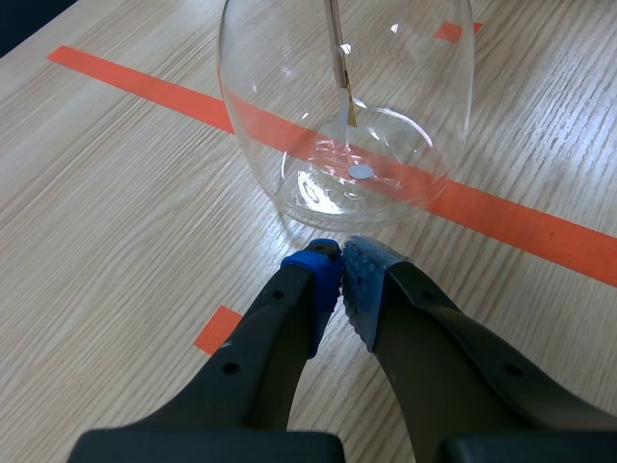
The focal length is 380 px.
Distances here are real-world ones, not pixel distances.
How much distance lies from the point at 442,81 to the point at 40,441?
0.821ft

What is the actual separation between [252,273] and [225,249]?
0.02m

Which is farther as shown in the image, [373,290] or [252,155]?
[252,155]

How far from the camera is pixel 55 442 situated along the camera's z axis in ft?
0.49

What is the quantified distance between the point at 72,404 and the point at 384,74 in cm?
22.4

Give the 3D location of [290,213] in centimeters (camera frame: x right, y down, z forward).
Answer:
(-1.0, -1.2, 18.0)

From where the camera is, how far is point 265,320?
0.08 meters

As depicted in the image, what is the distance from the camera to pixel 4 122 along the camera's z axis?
29.0 cm

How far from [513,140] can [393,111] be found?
60 millimetres

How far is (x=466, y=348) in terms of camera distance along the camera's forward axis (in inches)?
2.87

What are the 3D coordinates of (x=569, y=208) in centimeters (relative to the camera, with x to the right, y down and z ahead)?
(10.2, -1.2, 14.9)

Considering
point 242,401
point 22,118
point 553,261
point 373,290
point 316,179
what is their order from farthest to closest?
point 22,118
point 316,179
point 553,261
point 373,290
point 242,401

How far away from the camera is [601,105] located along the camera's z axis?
170 mm

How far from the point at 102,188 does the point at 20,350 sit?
96mm

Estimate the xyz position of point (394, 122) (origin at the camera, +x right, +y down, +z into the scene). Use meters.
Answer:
(0.043, -0.060, 0.194)

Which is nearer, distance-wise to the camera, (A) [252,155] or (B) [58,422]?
(B) [58,422]

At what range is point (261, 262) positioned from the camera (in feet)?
0.56

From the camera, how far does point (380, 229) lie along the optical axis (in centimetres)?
16.4

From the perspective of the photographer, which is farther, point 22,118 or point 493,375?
point 22,118

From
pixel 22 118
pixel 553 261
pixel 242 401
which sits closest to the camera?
pixel 242 401

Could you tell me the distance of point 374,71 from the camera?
218mm

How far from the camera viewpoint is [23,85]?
31.5cm

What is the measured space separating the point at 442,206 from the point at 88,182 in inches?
8.03
